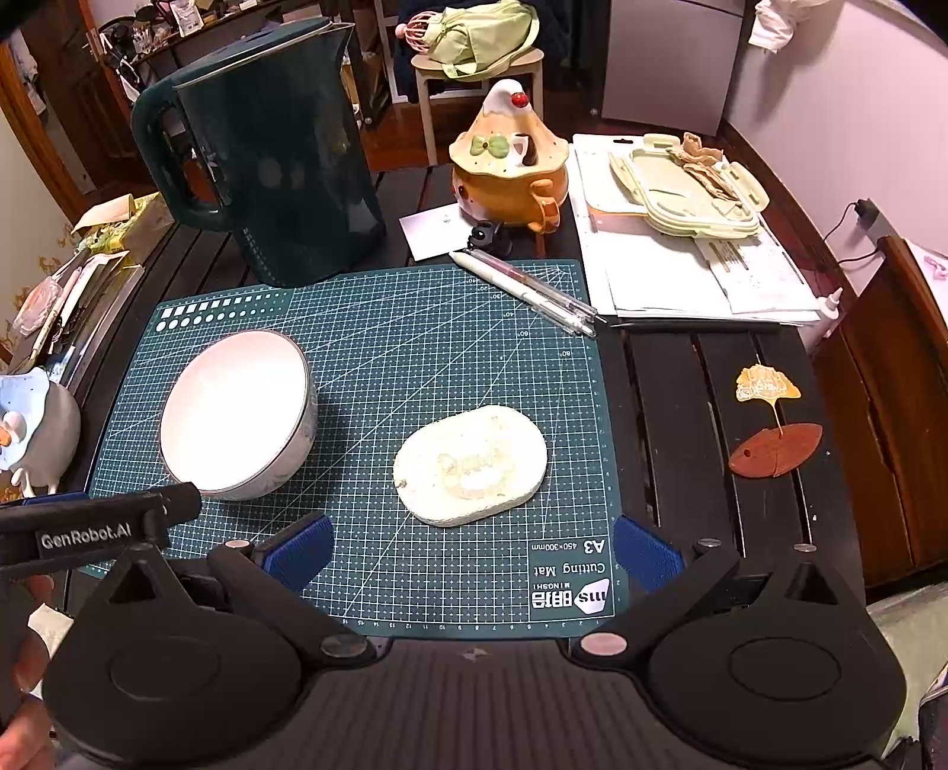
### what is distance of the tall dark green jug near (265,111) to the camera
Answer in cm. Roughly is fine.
23 centimeters

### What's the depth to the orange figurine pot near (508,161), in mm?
315 millimeters

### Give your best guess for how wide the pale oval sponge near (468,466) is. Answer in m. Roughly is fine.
0.07 meters

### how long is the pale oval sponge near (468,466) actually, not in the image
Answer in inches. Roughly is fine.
4 inches

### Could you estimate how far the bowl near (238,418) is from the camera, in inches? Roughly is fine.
10 inches

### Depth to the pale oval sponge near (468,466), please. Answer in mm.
258 millimeters

